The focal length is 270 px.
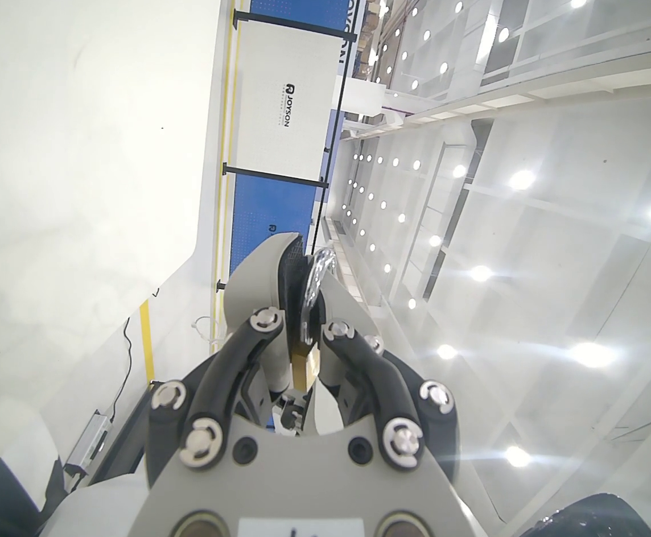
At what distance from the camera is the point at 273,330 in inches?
3.82

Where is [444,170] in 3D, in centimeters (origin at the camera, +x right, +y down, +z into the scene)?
(342.2, -281.5, 791.1)

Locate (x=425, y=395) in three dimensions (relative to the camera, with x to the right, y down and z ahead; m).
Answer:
(0.029, 0.037, 0.080)

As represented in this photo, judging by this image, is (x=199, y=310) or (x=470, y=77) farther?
(x=470, y=77)

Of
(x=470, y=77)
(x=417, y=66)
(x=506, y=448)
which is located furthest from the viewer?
(x=417, y=66)

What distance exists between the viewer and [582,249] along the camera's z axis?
4.70 metres

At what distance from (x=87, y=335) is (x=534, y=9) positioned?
326.30 inches

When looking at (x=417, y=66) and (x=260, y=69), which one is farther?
(x=417, y=66)

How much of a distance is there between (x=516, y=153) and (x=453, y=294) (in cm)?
356.3

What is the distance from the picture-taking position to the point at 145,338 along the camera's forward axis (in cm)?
169.9

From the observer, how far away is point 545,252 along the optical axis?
5293 millimetres

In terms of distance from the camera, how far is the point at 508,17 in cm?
560.7

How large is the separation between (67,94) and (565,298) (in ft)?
21.35

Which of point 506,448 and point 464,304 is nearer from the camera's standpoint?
point 506,448

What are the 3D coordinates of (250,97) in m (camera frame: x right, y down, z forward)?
(-0.728, -1.669, 2.540)

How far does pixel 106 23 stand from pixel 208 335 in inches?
135.20

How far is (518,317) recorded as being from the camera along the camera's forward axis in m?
5.61

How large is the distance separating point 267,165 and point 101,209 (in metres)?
2.76

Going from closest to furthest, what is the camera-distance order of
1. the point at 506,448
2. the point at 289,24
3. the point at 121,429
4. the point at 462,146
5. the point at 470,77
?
the point at 121,429, the point at 289,24, the point at 506,448, the point at 470,77, the point at 462,146

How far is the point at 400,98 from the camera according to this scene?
788.5 cm

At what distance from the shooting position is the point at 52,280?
21.7 centimetres

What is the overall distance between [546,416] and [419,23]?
1065.9 cm

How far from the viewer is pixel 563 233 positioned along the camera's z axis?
503.2cm
